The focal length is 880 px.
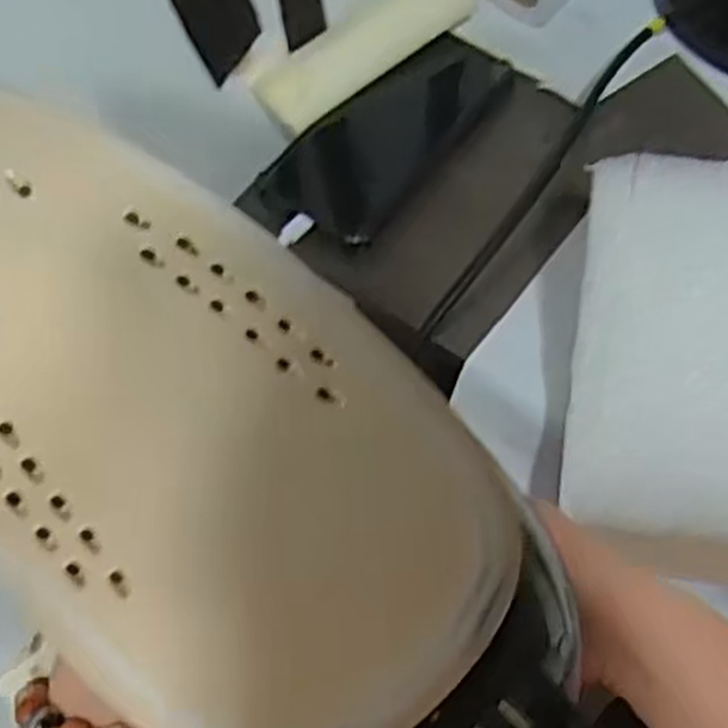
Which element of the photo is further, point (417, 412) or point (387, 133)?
point (387, 133)

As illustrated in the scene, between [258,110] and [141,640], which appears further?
[258,110]

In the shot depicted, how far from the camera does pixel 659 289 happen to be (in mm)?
431

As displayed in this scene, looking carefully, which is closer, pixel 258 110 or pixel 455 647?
pixel 455 647

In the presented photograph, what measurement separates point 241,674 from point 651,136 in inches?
16.99

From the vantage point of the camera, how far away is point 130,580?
0.220 meters

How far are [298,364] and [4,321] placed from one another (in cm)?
6.9

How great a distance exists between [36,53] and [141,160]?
0.822 ft

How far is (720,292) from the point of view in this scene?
16.68 inches

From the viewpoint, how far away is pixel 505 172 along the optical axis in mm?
565

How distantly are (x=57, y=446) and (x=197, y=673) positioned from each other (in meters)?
0.064

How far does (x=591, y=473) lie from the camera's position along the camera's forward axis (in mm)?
444

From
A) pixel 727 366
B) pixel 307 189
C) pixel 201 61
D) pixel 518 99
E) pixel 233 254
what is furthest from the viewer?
pixel 307 189

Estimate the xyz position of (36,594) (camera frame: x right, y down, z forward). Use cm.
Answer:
(-7.6, 5.6, 22.0)

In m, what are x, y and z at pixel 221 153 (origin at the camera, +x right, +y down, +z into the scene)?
(-0.078, -0.119, 0.571)

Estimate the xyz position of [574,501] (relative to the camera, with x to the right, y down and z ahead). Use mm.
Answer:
(110, 72, 446)

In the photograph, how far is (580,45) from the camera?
611 mm

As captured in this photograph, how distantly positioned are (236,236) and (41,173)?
0.152 feet

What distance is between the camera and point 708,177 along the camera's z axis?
0.415 m

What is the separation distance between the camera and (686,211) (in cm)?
42.1

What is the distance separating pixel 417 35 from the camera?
1.929 feet

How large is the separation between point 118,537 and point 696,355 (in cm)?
31.2

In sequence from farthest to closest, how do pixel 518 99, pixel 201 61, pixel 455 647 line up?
pixel 518 99 > pixel 201 61 > pixel 455 647
